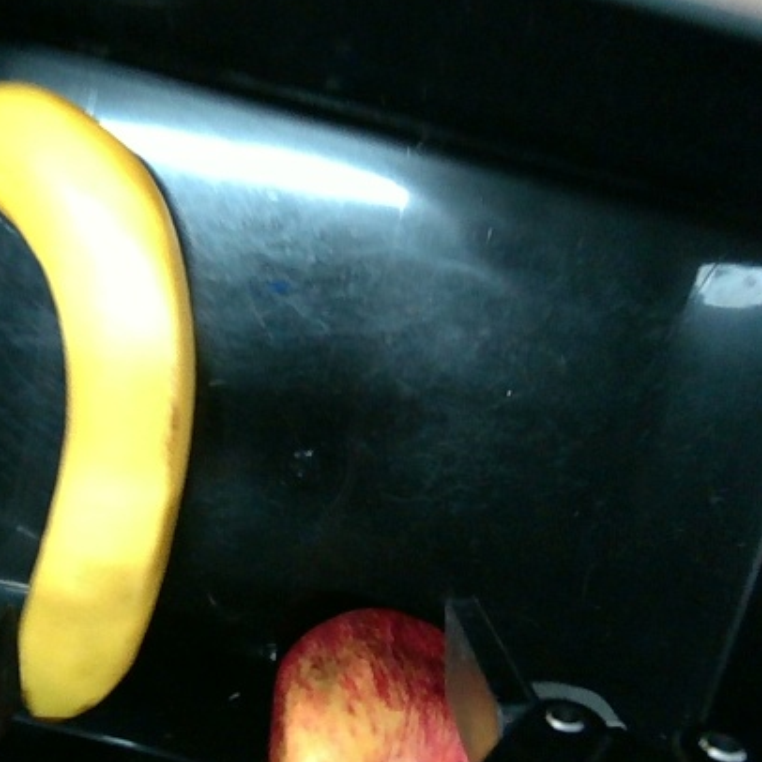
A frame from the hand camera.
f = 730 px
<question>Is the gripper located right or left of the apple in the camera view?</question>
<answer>left</answer>
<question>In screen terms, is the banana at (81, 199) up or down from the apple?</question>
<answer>up</answer>
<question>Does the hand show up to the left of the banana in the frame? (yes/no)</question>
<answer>no</answer>
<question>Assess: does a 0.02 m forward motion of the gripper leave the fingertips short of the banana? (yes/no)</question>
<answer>yes</answer>
